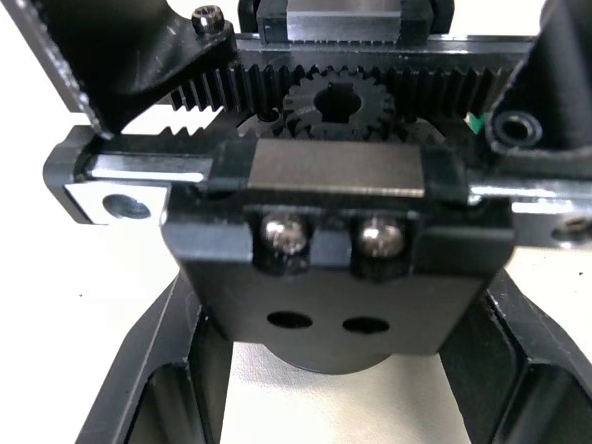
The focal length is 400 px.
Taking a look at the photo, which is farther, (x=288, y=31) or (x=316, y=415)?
(x=316, y=415)

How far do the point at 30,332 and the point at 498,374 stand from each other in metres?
0.111

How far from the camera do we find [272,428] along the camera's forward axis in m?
0.088

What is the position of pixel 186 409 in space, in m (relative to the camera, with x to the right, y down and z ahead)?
(-0.018, 0.030, 0.063)

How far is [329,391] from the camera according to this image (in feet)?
0.300

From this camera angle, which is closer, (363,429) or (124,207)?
(124,207)

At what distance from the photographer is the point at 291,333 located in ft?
0.215

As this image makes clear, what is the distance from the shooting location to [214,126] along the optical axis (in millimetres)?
71

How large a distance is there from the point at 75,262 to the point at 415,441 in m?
0.102

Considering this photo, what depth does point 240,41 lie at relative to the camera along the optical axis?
7.1cm

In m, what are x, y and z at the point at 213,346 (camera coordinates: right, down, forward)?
(-0.015, 0.022, 0.070)

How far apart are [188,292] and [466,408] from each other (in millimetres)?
56

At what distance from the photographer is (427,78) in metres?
0.066

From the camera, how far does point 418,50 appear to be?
6.7 centimetres

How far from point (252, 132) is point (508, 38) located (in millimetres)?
48

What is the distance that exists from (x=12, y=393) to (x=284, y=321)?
0.078 m

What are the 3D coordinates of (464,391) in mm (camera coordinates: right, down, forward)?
(32, 32, 73)

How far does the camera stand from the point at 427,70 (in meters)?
0.065

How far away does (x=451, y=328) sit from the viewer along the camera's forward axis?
0.061 metres

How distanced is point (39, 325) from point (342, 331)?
8.7cm

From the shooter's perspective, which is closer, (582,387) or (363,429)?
(582,387)
